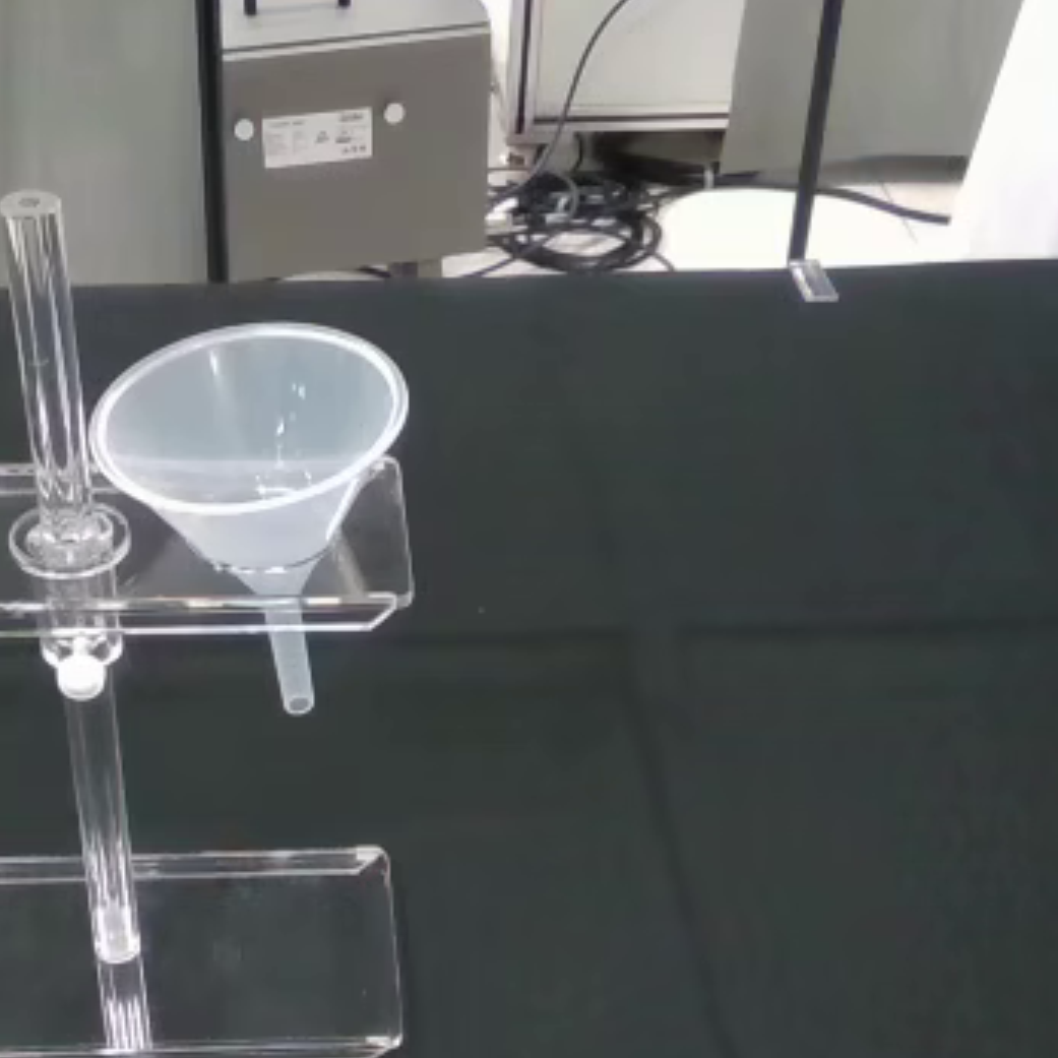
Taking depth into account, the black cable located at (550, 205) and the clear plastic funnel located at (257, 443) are 193.3 cm apart.
